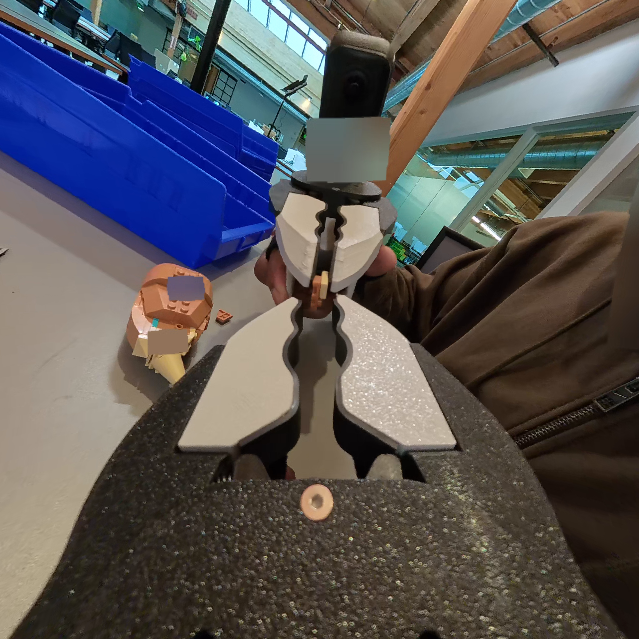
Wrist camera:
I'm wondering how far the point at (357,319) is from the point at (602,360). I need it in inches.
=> Roughly 8.7 in in a straight line.
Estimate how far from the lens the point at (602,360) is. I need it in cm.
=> Roughly 20.1 cm.
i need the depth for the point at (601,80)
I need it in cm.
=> Maybe 206.1 cm.
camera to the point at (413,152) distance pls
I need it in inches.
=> 61.3 in.
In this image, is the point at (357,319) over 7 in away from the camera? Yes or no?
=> No.
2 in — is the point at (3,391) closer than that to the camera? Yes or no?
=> No.
